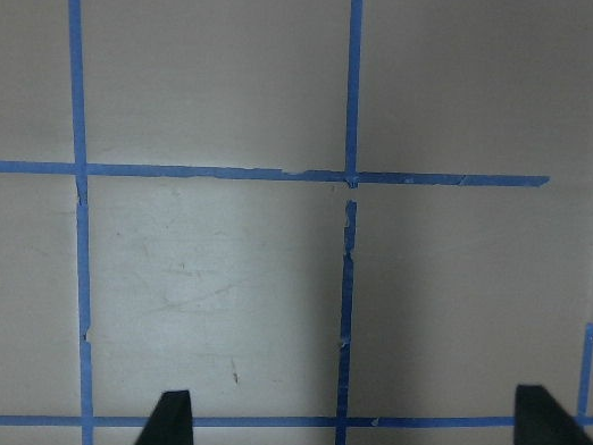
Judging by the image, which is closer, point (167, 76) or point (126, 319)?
point (167, 76)

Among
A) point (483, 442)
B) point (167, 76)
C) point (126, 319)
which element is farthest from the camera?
point (483, 442)

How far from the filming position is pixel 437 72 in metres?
0.47

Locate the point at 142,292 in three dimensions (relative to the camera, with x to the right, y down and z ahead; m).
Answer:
(-0.141, 0.064, 0.487)

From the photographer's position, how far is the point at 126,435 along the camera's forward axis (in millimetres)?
509

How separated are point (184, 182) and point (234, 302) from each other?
120 mm

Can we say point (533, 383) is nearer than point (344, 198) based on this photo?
No

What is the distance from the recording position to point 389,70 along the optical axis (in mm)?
463

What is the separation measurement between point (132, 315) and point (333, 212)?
0.21 meters

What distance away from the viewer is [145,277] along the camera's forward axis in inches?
19.10

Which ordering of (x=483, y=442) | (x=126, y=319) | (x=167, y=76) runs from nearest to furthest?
(x=167, y=76)
(x=126, y=319)
(x=483, y=442)

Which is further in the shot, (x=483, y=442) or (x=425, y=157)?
(x=483, y=442)

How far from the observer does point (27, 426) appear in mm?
504

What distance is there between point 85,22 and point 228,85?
13.1 centimetres

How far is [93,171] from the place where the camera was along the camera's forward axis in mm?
468

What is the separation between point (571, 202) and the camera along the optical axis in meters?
0.49

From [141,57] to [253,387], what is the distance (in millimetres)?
318

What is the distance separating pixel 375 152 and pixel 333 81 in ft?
0.24

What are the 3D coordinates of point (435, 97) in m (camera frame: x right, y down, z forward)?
(0.125, -0.113, 0.468)

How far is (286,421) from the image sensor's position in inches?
20.18

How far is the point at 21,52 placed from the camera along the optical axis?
45.0 centimetres

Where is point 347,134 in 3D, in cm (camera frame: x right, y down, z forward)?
(4.5, -7.9, 47.1)

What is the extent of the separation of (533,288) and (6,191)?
19.35 inches
